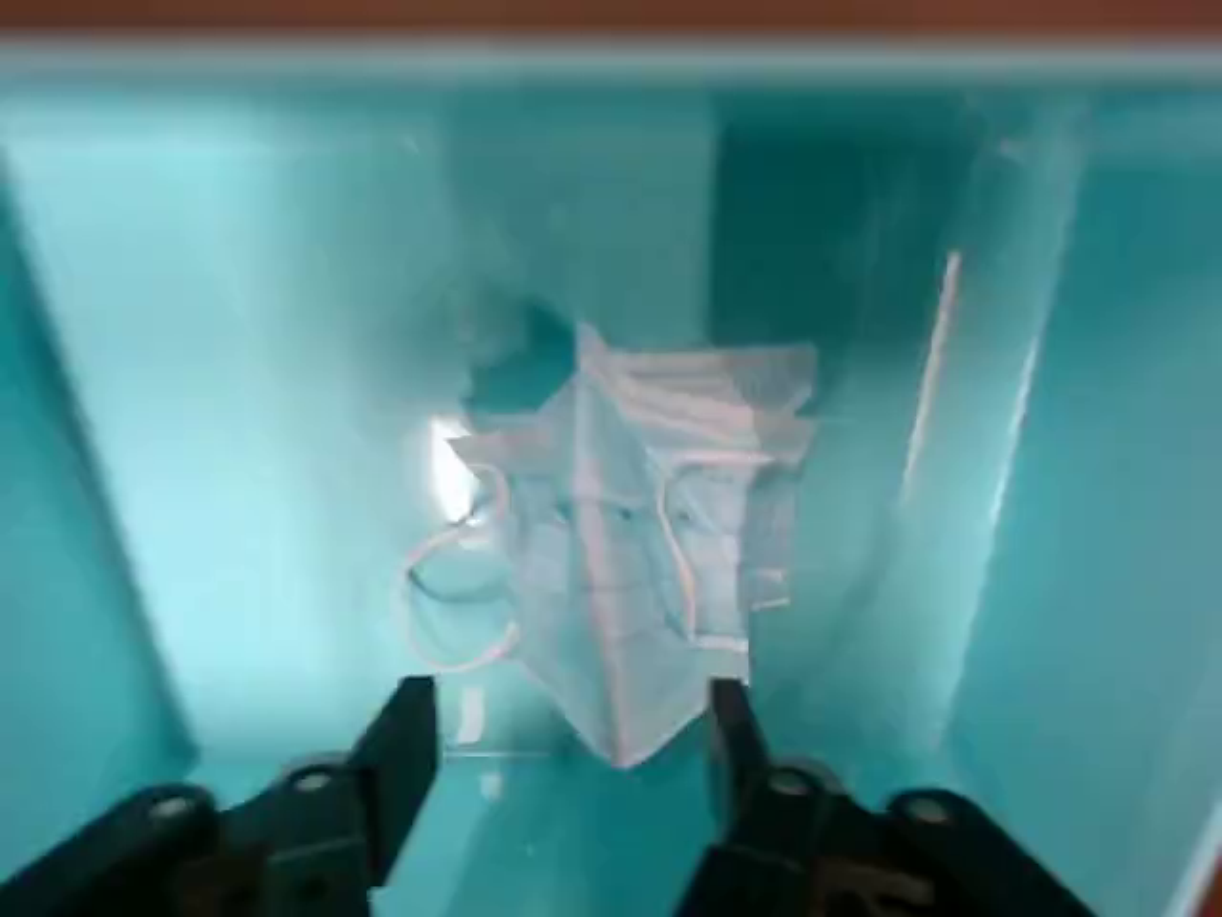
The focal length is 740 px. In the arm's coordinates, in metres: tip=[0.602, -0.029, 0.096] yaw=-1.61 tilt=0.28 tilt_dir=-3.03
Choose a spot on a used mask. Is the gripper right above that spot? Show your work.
Used mask: pixel (632, 574)
Where the gripper would land: (579, 568)
Gap right in the picture ≈ 0.015 m
Gap up in the picture ≈ -0.004 m
Picture right, in the arm's axes = (cos(yaw), sin(yaw)) = (cos(-1.61), sin(-1.61)) = (-0.039, -0.999)
Picture up, in the arm's axes = (-sin(yaw), cos(yaw)) = (0.999, -0.039)
Move = gap right × picture right + gap up × picture up = 0.015 × (-0.039, -0.999) + (-0.004) × (0.999, -0.039) = (-0.005, -0.015) m
Goal = tip + move = (0.602, -0.029) + (-0.005, -0.015) = (0.597, -0.044) m
Length of the move = √((-0.005)² + (-0.015)²) = 0.016 m
Lined up (within 0.02 m)? 0.016 < 0.02, so yes
